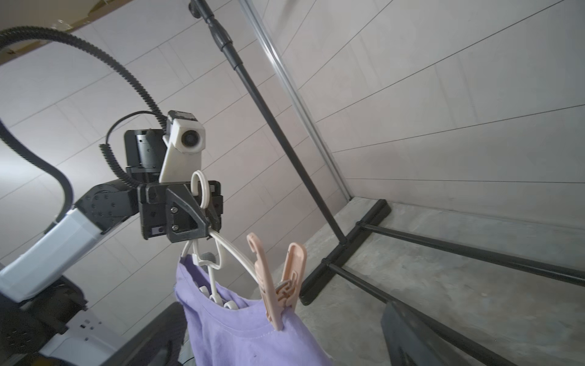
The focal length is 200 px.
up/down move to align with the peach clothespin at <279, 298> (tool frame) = Down 0.036m
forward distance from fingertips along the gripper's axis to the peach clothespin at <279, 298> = 0.035m
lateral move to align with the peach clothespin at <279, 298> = Left 0.004m
